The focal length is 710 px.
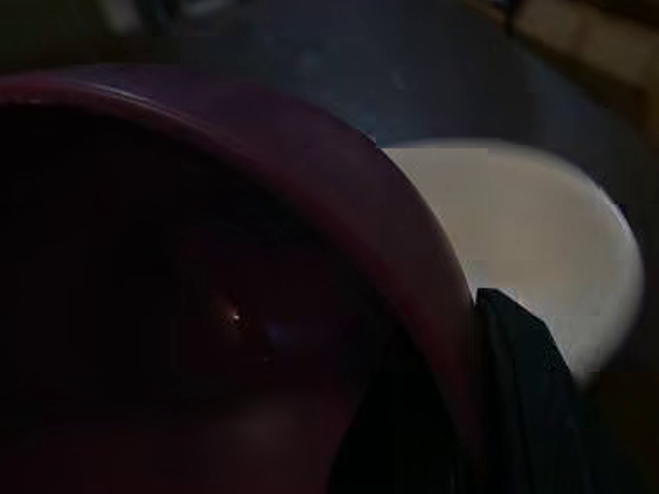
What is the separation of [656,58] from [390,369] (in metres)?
1.23

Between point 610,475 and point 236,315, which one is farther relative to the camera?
point 236,315

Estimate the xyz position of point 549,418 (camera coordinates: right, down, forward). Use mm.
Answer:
(22, 17, 71)

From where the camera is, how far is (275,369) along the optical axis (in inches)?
5.87

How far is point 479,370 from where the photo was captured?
0.257ft

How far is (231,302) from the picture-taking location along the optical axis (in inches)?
5.88

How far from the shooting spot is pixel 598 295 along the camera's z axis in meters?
0.24

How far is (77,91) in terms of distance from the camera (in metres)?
0.07

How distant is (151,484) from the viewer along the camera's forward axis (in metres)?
0.13

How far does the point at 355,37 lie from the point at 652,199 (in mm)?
324

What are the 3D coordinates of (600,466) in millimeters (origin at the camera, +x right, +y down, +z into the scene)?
(26, 21, 68)

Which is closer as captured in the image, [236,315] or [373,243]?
[373,243]

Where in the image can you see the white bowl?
(527, 233)

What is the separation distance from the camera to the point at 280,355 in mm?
149

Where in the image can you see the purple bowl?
[130,355]

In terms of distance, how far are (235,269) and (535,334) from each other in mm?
78

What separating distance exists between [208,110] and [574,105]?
39.6 centimetres

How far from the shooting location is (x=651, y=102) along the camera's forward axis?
1132 mm
